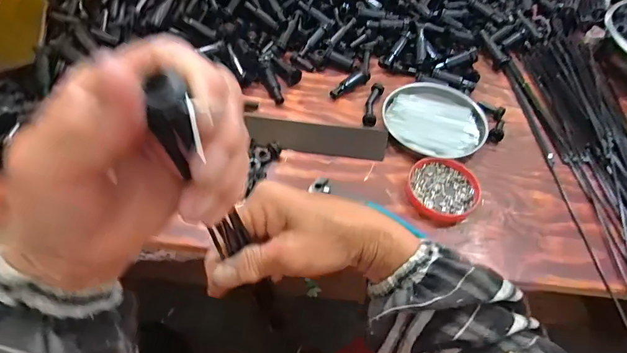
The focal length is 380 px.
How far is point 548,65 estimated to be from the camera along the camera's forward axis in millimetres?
613

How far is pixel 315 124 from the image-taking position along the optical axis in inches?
19.50

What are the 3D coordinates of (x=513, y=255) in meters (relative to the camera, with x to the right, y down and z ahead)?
(0.215, 0.085, 0.413)

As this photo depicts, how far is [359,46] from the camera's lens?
0.605 meters

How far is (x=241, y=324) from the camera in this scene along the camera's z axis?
766mm

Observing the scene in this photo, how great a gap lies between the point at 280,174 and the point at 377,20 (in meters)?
0.320

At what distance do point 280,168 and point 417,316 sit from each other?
0.255 metres

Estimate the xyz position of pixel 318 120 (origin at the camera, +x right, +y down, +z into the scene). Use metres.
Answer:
(0.006, -0.075, 0.515)

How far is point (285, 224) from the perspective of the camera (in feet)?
0.855

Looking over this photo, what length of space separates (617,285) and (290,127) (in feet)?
1.303

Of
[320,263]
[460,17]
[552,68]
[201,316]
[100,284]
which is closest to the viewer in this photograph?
[100,284]

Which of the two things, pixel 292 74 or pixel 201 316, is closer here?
pixel 292 74

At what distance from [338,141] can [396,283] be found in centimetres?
26.1

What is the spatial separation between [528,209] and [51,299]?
46.4cm

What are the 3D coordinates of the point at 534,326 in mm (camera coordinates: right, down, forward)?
(147, 100, 257)

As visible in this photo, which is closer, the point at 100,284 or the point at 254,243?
the point at 100,284

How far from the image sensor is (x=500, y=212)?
1.472ft

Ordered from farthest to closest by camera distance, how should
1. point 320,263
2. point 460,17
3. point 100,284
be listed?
point 460,17, point 320,263, point 100,284

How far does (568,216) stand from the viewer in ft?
1.456

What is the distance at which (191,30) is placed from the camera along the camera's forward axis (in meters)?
0.560

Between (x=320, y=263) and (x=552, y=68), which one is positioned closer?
(x=320, y=263)

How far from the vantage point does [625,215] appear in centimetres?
44.5

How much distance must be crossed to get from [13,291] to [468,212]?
15.74 inches
